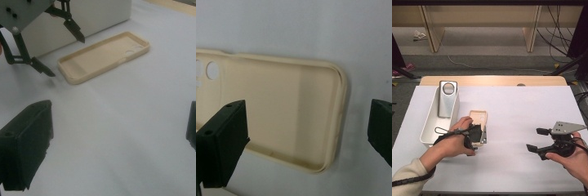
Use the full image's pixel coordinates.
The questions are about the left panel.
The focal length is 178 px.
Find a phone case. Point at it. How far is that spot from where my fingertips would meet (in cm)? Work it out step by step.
Where the fingertips would meet: pixel (117, 108), depth ≈ 11.2 cm
Phone case: pixel (104, 55), depth ≈ 34.2 cm
Forward = object depth − fingertip depth = 34.2 − 11.2 = 23.0 cm
Right of the fingertips ≈ -0.8 cm
Down from the fingertips ≈ -8.7 cm
Distance = √(forward² + right² + down²) = √(23.0² + (-0.8)² + (-8.7)²) = 24.6 cm
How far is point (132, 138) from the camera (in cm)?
21.9
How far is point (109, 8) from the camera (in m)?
0.38
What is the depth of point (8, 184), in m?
0.07
